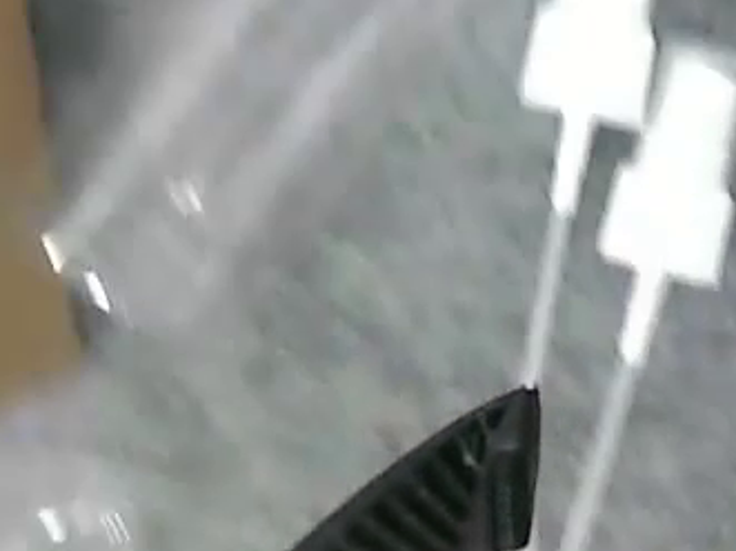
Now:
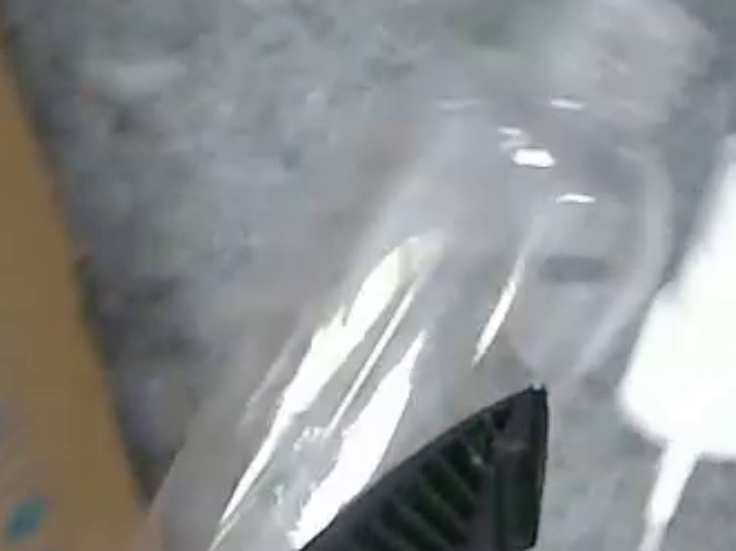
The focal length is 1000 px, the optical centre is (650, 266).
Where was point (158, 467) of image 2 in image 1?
[70, 187]
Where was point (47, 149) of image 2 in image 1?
out of view
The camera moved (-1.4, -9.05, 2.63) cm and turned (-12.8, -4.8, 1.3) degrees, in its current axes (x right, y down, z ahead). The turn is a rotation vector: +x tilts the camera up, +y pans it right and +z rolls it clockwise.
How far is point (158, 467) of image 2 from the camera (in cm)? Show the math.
Same point in image 1: (70, 187)
Lens distortion: small
Corrected for the turn = (70, 187) rotated by (12.8, 4.8, -1.3) degrees = (152, -24)
Shift in y = -24 − 467 = -491 px
Pixels from centre = -24 − 266 = -290 px
Depth = (focal length × move down − pixels from centre × move ahead) / shift = (1000 × (-9.05) − (-290) × 2.63) / (-491) = (-9050 − (-762.7)) / (-491) = -8287.3 / (-491) = 16.9 cm
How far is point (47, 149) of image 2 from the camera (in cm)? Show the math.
Same point in image 1: out of view, so can't triangulate
Depth by eye ≈ 15.1 cm
